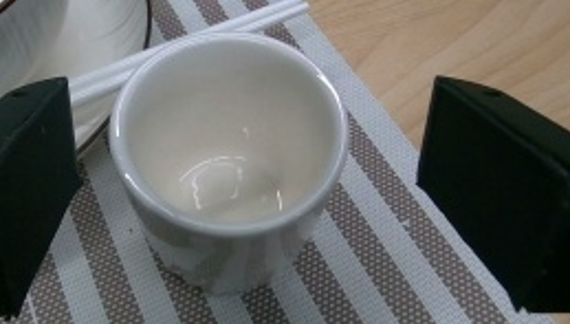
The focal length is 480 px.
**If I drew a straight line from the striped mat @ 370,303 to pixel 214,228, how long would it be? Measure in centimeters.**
They're about 8.6 cm apart.

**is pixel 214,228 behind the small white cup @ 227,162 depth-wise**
nope

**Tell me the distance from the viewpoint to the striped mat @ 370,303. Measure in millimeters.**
The striped mat @ 370,303 sits about 180 mm away.

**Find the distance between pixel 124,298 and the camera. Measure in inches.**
6.7 in, roughly.

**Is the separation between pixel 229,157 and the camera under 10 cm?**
nope

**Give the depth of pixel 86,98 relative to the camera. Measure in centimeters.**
Depth: 16.3 cm.

